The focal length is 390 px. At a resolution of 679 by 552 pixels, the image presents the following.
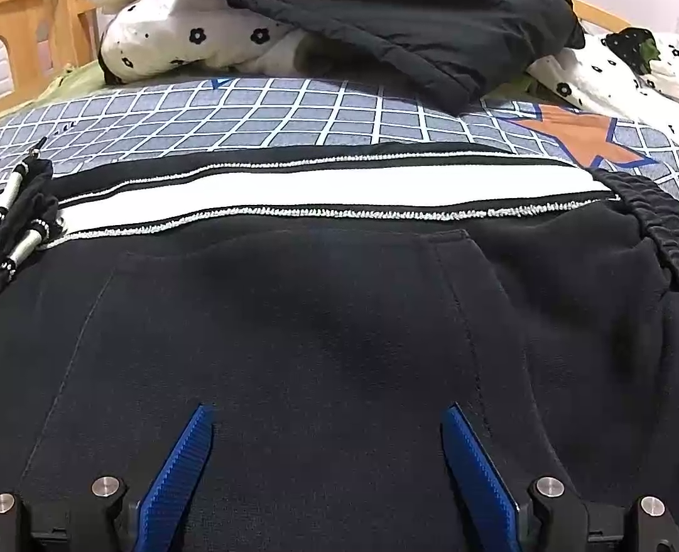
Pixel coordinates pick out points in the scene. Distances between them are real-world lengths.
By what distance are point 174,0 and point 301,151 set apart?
1.588ft

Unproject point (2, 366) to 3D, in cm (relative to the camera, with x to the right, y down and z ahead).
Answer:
(-14.1, 3.5, 11.4)

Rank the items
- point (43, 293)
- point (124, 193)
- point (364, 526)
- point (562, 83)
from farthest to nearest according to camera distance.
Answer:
point (562, 83), point (124, 193), point (43, 293), point (364, 526)

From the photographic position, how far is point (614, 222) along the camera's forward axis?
0.140 meters

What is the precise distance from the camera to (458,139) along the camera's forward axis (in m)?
0.321

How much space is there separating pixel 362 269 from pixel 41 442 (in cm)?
13.7

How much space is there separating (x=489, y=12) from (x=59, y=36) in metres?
1.096

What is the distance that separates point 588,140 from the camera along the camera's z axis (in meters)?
0.366

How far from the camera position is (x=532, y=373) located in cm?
11.7

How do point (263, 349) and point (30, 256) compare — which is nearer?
point (263, 349)

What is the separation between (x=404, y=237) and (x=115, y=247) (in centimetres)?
13.8

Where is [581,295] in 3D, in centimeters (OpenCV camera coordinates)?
(9.4, 0.6, 12.9)

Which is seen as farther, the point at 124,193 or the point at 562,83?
the point at 562,83

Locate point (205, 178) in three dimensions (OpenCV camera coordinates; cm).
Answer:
(-7.4, -5.5, 20.3)

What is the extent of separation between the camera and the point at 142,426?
0.105 m

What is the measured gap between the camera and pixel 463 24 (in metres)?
0.357

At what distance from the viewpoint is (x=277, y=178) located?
19.8 centimetres

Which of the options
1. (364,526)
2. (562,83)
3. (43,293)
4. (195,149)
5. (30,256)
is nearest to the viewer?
(364,526)

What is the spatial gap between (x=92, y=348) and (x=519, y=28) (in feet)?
1.652

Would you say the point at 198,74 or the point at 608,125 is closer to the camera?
the point at 608,125

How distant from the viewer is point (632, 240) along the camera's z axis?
0.132 meters

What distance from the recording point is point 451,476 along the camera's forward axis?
95 mm

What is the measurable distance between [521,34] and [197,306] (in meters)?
0.459
